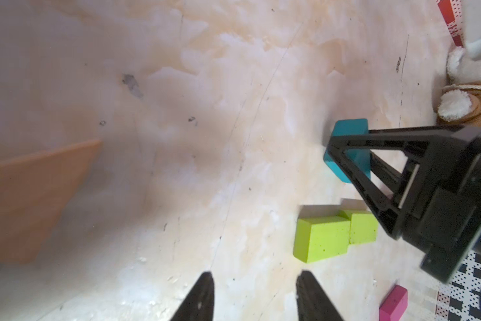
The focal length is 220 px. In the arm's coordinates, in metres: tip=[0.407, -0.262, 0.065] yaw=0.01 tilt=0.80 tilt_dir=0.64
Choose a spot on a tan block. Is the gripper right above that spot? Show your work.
Tan block: pixel (3, 199)
Spot straight below the gripper: (202, 247)
Offset right in the image ≈ -0.074 m
Offset up in the image ≈ 0.041 m
Image right, in the arm's axes = (cos(yaw), sin(yaw)) = (cos(0.01), sin(0.01)) = (1.000, 0.010)
Image up, in the arm's axes = (-sin(yaw), cos(yaw)) = (-0.010, 1.000)
Move = offset right × image right + offset up × image up = -0.074 × (1.000, 0.010) + 0.041 × (-0.010, 1.000) = (-0.074, 0.040) m
New position = tip + move = (0.407, -0.262) + (-0.074, 0.040) = (0.333, -0.222) m
Length of the move = √((-0.074)² + 0.040²) = 0.084 m
Lined up (within 0.02 m)? 0.084 ≥ 0.02, so no
